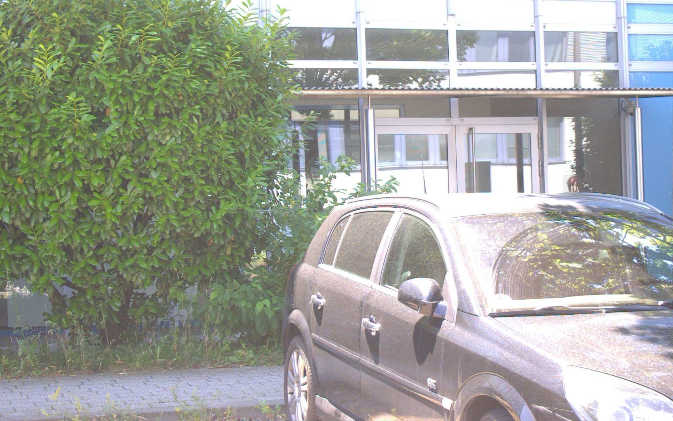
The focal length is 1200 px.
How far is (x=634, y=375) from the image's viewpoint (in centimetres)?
426

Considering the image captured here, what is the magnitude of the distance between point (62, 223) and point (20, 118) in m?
0.87

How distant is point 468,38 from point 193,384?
8190 mm

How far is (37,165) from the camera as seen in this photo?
9326 millimetres

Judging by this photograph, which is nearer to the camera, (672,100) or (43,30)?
(43,30)

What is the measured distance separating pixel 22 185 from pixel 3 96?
0.71 meters

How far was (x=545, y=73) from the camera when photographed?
1528 cm

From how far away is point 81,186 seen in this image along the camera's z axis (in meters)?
9.46

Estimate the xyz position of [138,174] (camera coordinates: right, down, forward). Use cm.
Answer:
(-156, -25, 958)

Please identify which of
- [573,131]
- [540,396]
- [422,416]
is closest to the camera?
[540,396]

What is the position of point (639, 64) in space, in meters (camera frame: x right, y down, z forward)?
(3.97, -1.83, 15.62)

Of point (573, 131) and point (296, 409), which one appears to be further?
point (573, 131)

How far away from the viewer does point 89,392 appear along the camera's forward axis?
28.3ft

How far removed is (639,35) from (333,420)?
34.0ft

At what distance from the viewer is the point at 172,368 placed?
9.71 m

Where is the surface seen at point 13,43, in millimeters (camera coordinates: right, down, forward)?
(-2517, -1269, 9426)

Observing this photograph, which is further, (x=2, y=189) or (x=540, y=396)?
(x=2, y=189)

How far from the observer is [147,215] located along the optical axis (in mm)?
9775

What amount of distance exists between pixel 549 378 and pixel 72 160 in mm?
5916

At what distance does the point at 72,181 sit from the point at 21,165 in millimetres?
433

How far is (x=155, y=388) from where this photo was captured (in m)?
8.79

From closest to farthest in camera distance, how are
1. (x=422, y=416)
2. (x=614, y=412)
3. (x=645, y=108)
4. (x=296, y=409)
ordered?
(x=614, y=412) < (x=422, y=416) < (x=296, y=409) < (x=645, y=108)

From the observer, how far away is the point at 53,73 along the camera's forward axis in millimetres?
9305
